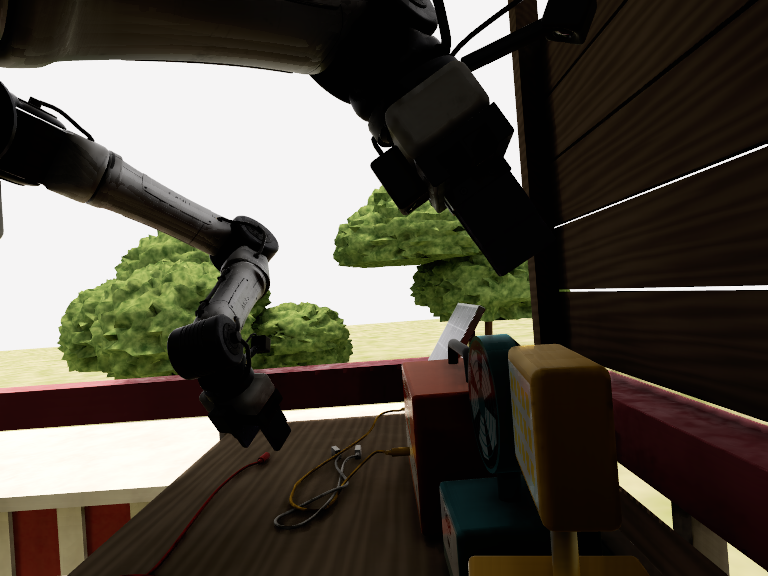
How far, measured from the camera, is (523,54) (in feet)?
3.453

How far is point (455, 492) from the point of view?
0.470 metres

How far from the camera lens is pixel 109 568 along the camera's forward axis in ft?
1.747

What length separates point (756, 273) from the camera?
491 mm

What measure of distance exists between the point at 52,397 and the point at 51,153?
724 mm

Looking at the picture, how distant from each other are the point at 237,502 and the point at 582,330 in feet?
2.252

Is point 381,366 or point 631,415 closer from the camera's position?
point 631,415

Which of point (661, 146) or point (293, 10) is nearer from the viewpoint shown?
point (293, 10)

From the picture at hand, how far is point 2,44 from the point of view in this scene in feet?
0.477

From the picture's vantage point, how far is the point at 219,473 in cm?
80.8

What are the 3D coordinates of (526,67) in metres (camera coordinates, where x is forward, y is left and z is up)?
(1.052, -0.310, 0.480)

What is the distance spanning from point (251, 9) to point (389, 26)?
0.341 ft

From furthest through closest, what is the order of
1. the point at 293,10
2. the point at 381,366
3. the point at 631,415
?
the point at 381,366 > the point at 631,415 > the point at 293,10

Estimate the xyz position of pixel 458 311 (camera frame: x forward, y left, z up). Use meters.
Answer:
(1.024, -0.158, -0.050)

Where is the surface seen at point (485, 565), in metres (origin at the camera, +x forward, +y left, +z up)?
(0.343, -0.072, -0.197)

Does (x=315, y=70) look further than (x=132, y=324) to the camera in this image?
No

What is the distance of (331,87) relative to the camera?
1.021 ft

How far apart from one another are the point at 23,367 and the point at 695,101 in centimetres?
2181.9

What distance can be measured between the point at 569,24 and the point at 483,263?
968.7 cm

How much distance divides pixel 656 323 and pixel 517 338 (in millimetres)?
15020

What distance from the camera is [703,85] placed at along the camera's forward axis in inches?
21.62

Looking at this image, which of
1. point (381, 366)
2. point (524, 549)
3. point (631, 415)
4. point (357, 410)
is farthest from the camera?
point (357, 410)

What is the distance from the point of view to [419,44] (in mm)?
279
